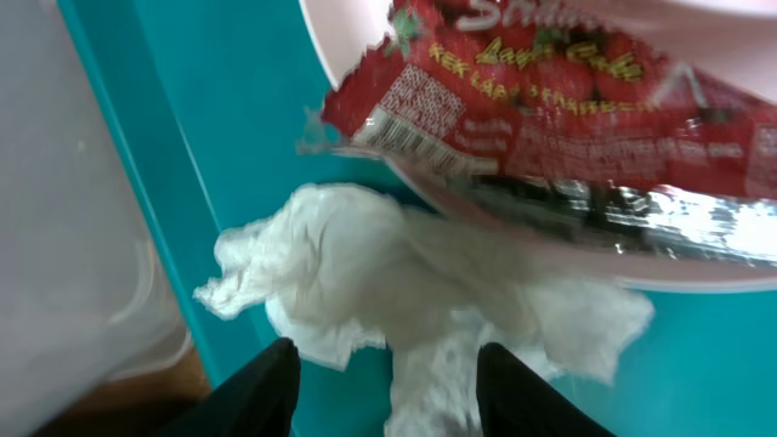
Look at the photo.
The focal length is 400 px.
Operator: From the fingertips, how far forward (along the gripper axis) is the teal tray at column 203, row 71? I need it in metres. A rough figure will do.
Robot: 0.07
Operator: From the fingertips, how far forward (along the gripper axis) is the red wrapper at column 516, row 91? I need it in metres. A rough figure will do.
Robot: 0.03
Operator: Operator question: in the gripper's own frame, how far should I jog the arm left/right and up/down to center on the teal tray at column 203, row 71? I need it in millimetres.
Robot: left by 63; up by 59
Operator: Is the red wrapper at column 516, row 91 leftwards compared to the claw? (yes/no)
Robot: no
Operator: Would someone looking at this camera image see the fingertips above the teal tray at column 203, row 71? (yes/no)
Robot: no
